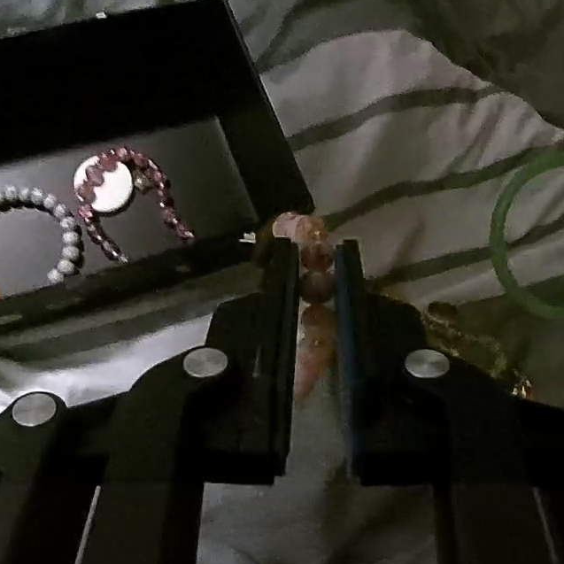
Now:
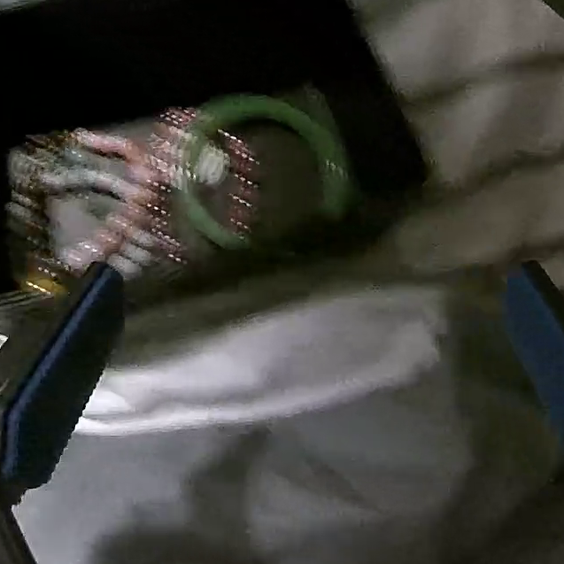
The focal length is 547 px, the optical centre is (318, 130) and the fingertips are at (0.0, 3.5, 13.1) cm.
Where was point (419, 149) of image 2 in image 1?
[304, 178]
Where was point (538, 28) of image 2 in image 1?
[423, 68]
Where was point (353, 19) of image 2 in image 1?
[248, 61]
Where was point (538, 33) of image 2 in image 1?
[423, 72]
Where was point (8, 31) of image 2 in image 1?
out of view
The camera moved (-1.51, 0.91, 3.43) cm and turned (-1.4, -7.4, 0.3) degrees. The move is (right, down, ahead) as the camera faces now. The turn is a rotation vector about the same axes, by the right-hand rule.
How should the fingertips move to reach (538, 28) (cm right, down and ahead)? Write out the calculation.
Match in image 1: (423, 68)
Lens distortion: too large to triangulate
Estimated depth ≈ 25.8 cm
Right of the camera ≈ 11.2 cm
Down from the camera ≈ -5.2 cm
From the fingertips = (right, down, depth) - fingertips = (11.2, -5.2, 25.8) - (0.0, 3.5, 13.1) = (11.2, -8.7, 12.7) cm
Would the fingertips close on that exact spot? no
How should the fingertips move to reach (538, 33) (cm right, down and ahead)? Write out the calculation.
Match in image 1: (423, 72)
Lens distortion: too large to triangulate
Estimated depth ≈ 25.7 cm
Right of the camera ≈ 11.1 cm
Down from the camera ≈ -4.9 cm
From the fingertips = (right, down, depth) - fingertips = (11.1, -4.9, 25.7) - (0.0, 3.5, 13.1) = (11.1, -8.4, 12.6) cm
Would the fingertips close on that exact spot? no
